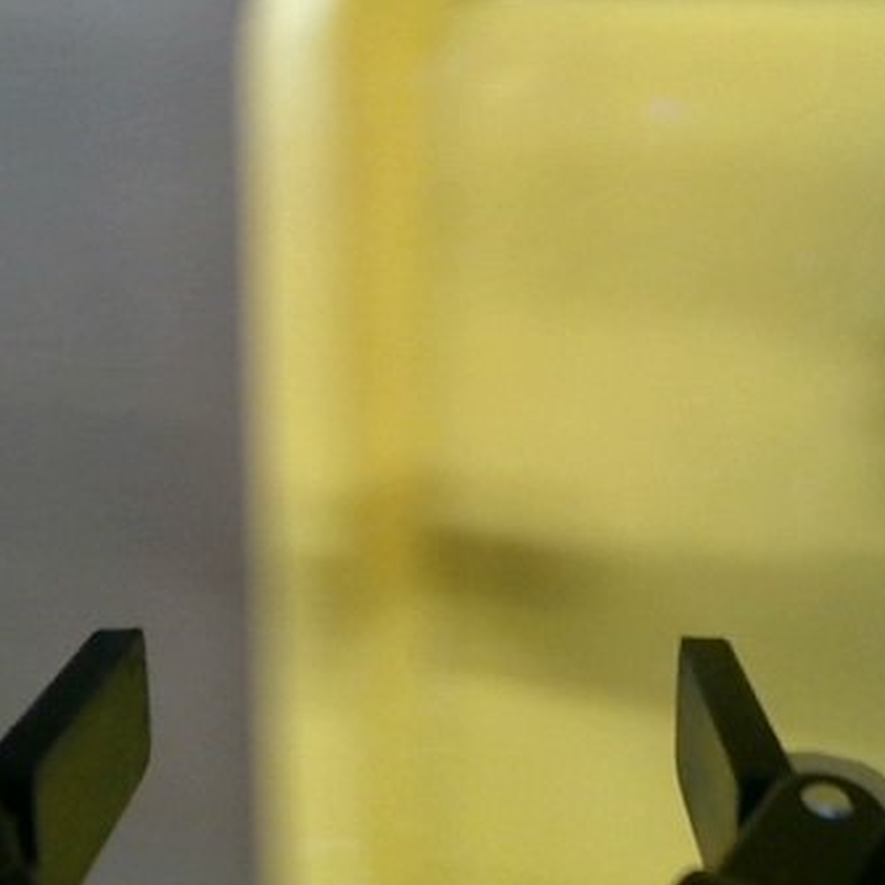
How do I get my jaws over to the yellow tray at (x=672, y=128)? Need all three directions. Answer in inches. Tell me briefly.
Shift 1.8 inches right, 3.4 inches up and 1.3 inches forward.
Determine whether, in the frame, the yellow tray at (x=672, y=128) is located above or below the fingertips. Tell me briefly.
The yellow tray at (x=672, y=128) appears above the fingertips in the frame.
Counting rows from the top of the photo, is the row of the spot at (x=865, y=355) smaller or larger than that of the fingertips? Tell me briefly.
The row number is smaller for the spot at (x=865, y=355).
